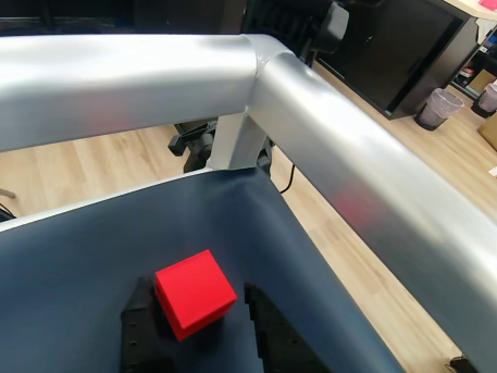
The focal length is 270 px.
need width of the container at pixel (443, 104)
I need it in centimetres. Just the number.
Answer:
23.2
